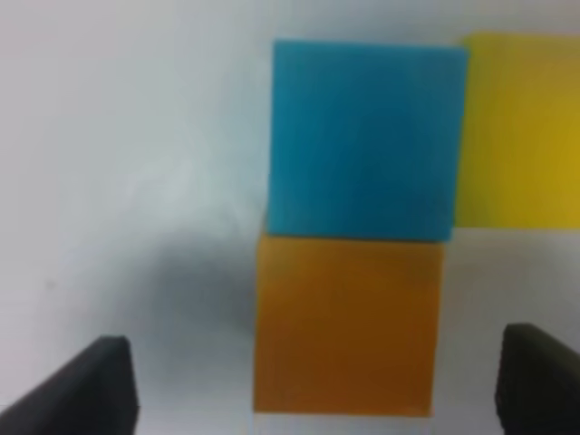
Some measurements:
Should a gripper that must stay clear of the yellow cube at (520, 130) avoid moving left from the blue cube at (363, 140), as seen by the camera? no
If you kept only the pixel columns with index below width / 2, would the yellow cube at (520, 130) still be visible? no
